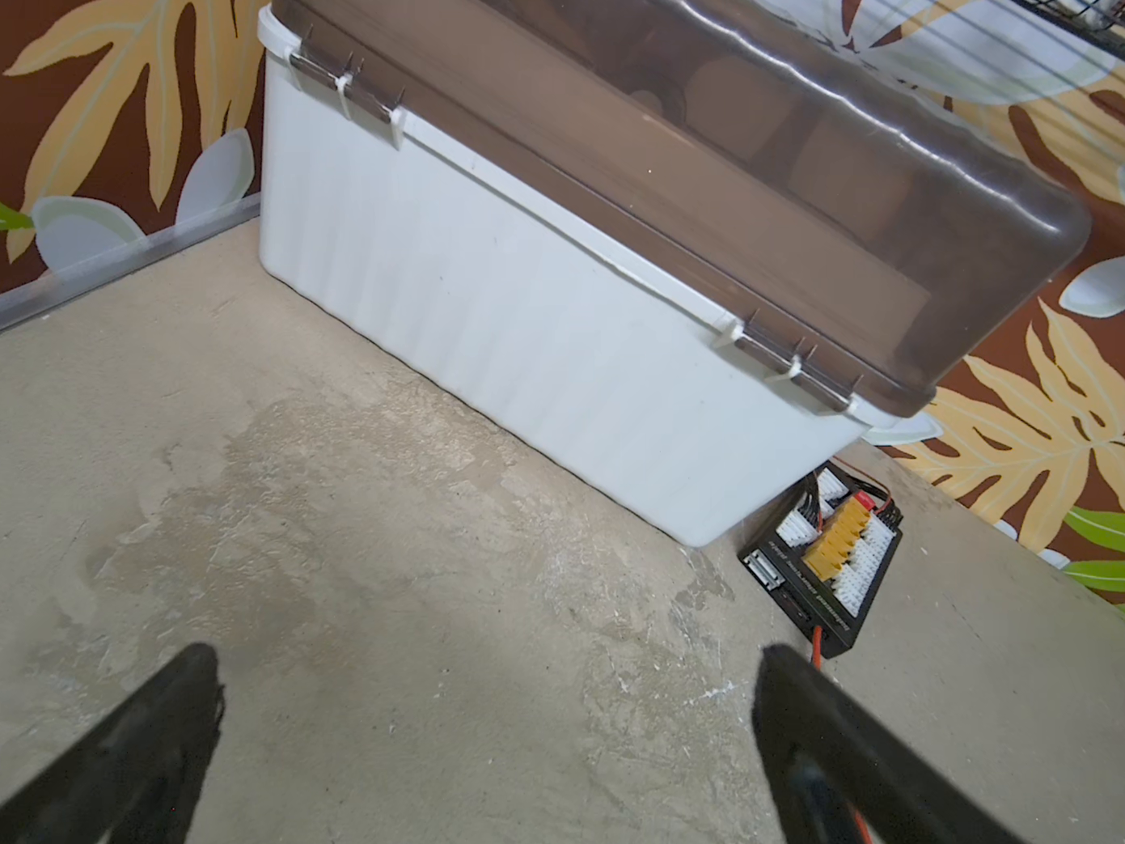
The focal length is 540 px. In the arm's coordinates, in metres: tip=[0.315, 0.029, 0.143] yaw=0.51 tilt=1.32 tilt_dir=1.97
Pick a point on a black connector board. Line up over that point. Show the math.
Black connector board: at (822, 563)
Going straight down, the gripper lands at: (323, 840)
Offset right in the image ≈ 0.267 m
Offset up in the image ≈ 0.130 m
Image right, in the arm's axes = (cos(yaw), sin(yaw)) = (cos(0.51), sin(0.51)) = (0.873, 0.488)
Image up, in the arm's axes = (-sin(yaw), cos(yaw)) = (-0.488, 0.873)
Move = offset right × image right + offset up × image up = 0.267 × (0.873, 0.488) + 0.130 × (-0.488, 0.873) = (0.170, 0.244) m
Target = tip + move = (0.315, 0.029) + (0.170, 0.244) = (0.485, 0.273) m
Distance to move = √(0.170² + 0.244²) = 0.297 m
Lined up already (within 0.02 m)? 0.297 ≥ 0.02, so no
